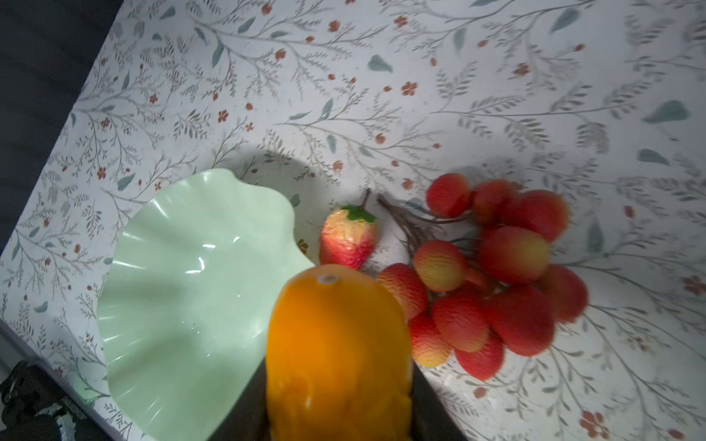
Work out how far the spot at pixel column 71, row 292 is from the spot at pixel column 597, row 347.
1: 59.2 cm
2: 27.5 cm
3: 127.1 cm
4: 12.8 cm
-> 1: 59.2 cm
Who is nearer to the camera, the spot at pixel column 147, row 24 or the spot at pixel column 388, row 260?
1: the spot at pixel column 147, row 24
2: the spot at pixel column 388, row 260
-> 2: the spot at pixel column 388, row 260
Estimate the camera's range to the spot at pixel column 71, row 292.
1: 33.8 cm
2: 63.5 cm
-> 1: 33.8 cm
